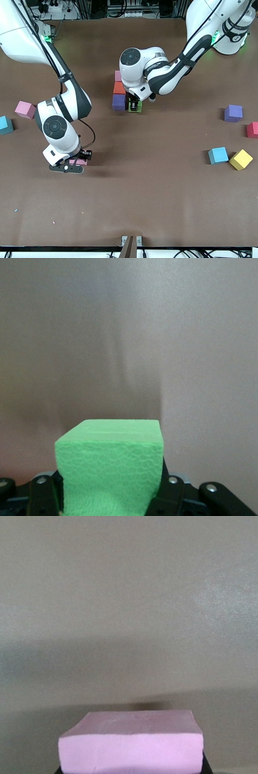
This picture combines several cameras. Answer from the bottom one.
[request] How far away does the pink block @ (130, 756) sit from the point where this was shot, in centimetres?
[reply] 11.8 centimetres.
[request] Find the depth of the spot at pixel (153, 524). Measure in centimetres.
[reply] 20.9 centimetres.
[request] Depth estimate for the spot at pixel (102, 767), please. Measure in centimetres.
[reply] 11.9 centimetres.
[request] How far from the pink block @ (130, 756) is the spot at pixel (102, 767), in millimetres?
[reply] 13 millimetres.
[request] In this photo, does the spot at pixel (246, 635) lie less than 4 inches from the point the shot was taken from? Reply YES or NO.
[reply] NO.
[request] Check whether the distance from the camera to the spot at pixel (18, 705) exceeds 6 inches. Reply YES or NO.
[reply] YES.
